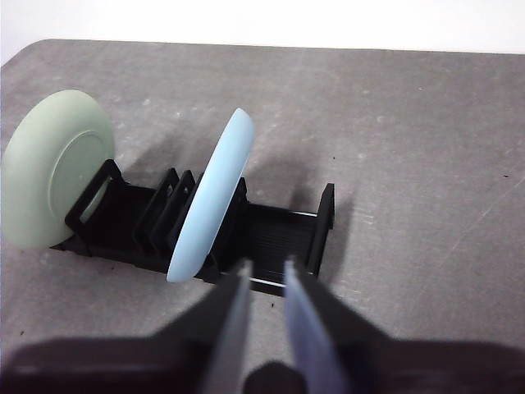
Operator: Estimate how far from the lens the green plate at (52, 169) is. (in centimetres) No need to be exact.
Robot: 39
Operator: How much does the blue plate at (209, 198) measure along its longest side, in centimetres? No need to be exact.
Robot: 17
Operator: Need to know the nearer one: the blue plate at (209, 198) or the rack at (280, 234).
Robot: blue plate
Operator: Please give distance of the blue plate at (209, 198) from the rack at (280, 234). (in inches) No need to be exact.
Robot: 7
